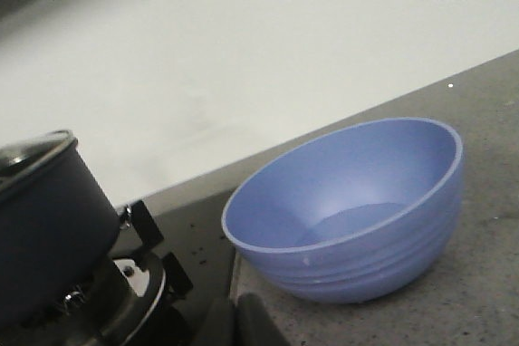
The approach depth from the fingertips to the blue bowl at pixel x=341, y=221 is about 21.8 cm.
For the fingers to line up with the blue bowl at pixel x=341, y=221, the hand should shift 8.1 cm right.
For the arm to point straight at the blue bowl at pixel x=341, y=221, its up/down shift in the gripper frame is 5.9 cm down.
